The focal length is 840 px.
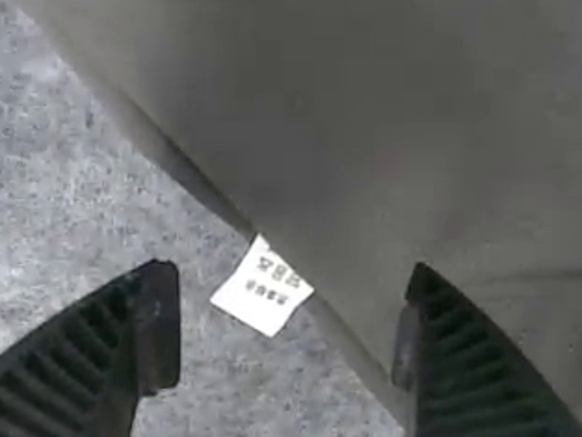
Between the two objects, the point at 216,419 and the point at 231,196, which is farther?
the point at 216,419

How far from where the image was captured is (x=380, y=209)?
0.139m

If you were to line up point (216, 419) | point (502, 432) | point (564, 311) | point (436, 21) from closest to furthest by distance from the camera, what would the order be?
point (502, 432) → point (436, 21) → point (564, 311) → point (216, 419)

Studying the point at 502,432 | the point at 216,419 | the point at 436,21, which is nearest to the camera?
the point at 502,432

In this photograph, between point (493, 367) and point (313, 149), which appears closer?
point (493, 367)

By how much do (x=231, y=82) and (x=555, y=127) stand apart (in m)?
0.052

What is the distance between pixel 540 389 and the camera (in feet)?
0.339

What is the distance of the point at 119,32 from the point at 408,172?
5.1cm

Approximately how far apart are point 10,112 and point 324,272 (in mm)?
88

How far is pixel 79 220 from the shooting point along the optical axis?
0.198m

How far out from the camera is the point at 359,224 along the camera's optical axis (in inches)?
5.49

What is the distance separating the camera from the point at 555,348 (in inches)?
6.01

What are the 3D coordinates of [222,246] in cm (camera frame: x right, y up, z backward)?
(-1.7, -0.7, -20.4)

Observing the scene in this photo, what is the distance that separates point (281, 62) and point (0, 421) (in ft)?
0.215

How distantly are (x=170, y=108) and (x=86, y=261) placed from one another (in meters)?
0.086

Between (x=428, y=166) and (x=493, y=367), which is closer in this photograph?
(x=493, y=367)

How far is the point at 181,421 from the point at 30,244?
0.063m

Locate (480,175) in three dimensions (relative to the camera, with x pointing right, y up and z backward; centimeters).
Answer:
(3.1, 0.7, -13.8)

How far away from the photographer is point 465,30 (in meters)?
0.128

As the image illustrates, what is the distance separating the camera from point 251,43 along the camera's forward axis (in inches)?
4.98

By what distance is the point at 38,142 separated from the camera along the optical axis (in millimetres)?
189

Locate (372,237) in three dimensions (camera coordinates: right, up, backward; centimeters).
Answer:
(1.4, -0.3, -14.1)

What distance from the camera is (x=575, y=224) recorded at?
0.469ft
